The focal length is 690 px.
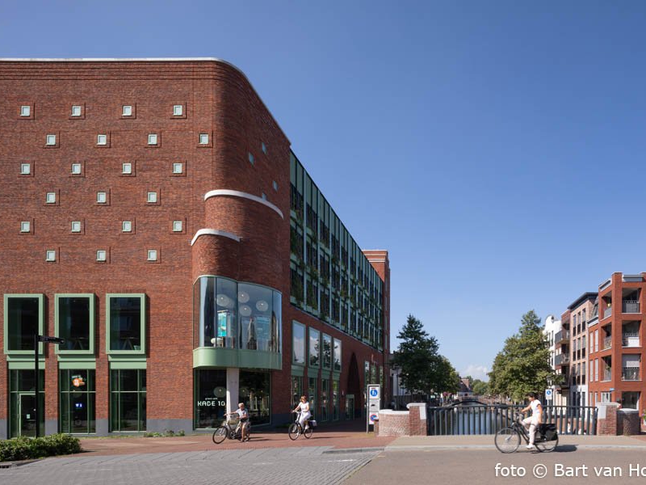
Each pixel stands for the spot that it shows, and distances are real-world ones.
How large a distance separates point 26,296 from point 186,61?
1499 centimetres

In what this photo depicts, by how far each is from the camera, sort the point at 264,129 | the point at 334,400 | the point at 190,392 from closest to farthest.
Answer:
the point at 190,392 < the point at 264,129 < the point at 334,400

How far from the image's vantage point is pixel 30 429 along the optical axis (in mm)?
35155

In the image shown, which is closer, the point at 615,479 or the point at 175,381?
the point at 615,479

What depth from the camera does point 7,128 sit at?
3692cm

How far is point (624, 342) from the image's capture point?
6449cm

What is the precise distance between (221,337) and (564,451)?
18101mm

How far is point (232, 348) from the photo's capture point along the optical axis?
34.4 m

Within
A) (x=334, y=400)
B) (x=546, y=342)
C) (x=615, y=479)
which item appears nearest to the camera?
(x=615, y=479)

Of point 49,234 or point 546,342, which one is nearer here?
point 49,234

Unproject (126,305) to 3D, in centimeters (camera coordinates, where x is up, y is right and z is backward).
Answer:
(-331, -1026, -3592)

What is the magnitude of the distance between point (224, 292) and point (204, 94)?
10.8 metres

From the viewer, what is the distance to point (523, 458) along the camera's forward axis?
19.0 metres

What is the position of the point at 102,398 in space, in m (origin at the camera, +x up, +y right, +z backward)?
(-7.99, -11.29, -35.19)

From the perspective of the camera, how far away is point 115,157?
36.9 meters

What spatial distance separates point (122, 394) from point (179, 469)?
17.4 meters

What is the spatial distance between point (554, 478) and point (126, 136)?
28877 millimetres

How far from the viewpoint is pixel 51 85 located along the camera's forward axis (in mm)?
37096

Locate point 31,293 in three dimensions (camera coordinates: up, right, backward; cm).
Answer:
(-264, -1528, -3600)

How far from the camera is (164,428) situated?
34791 mm

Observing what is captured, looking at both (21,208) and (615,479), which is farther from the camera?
(21,208)

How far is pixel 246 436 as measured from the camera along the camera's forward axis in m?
29.3

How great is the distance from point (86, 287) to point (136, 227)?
13.2ft
